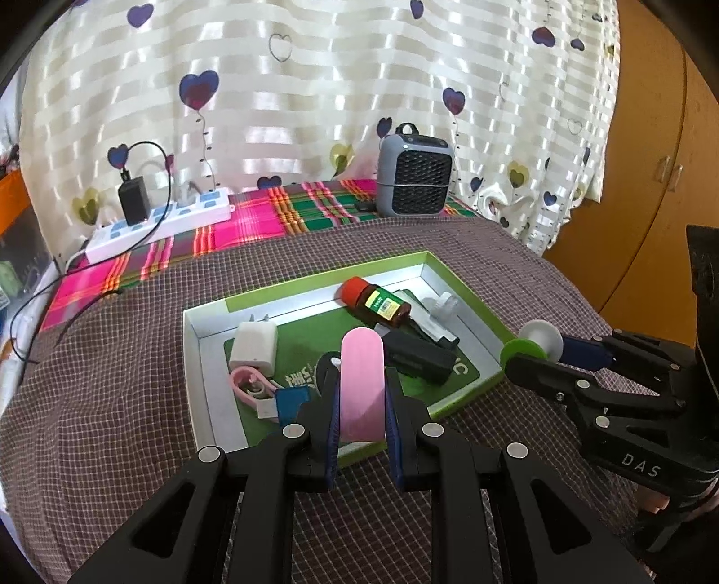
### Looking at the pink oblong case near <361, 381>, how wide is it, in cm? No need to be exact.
2cm.

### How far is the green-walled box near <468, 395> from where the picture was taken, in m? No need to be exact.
0.17m.

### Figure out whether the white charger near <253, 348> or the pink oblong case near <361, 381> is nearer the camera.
The pink oblong case.

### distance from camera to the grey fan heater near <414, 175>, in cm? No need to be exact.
35cm.

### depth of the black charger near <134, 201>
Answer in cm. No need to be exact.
28cm.

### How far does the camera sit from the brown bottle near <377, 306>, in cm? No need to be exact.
22cm.

